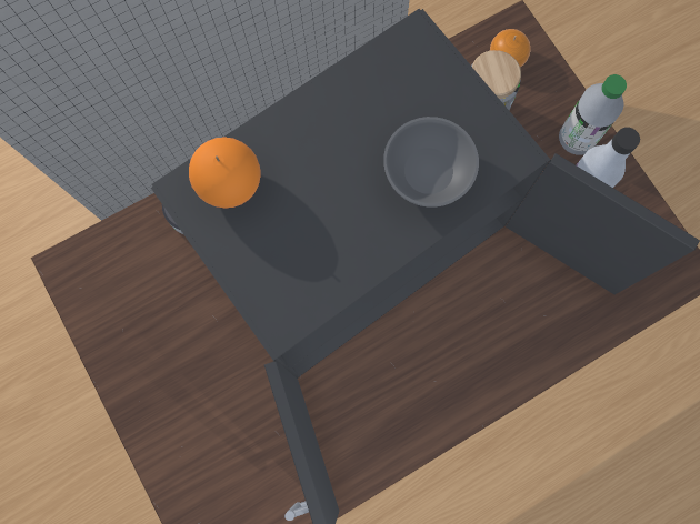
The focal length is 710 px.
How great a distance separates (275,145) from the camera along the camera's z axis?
83.4cm

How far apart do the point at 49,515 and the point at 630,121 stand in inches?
70.42

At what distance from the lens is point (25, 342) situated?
70.71 inches

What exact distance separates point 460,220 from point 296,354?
275 millimetres

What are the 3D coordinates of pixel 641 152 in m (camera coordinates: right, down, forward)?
(0.790, -0.297, 1.889)

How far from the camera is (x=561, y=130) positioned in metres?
1.105

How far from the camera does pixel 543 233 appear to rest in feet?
3.329

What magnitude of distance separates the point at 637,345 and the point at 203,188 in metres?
1.369

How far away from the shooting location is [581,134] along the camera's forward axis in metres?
1.047

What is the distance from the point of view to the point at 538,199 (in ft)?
3.044

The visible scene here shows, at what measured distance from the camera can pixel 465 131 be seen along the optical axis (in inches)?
31.37

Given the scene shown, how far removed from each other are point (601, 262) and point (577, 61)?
1161 mm

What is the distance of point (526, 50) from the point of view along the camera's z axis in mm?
1101

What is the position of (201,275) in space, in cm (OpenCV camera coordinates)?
(-22.3, 2.1, 107.5)

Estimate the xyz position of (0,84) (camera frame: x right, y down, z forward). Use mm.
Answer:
(-592, -300, 1224)

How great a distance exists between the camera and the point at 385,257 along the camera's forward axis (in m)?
0.799
